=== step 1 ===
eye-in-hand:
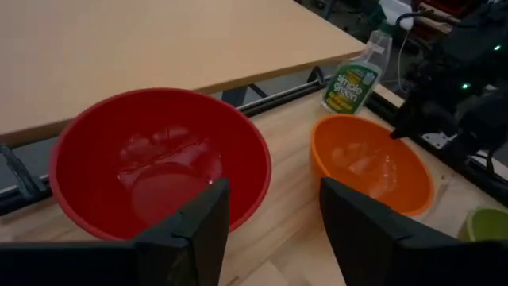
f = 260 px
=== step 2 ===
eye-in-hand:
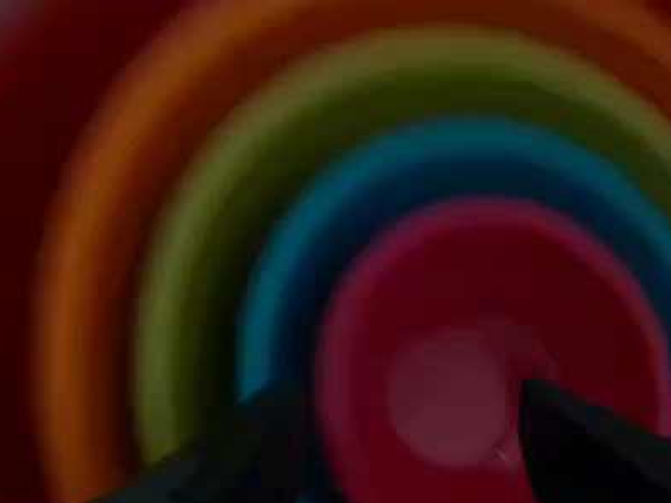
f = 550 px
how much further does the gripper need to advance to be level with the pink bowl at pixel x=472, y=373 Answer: About 7.9 cm
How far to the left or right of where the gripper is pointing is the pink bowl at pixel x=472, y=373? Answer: 2.4 cm right
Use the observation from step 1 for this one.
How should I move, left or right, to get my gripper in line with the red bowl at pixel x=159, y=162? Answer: Left
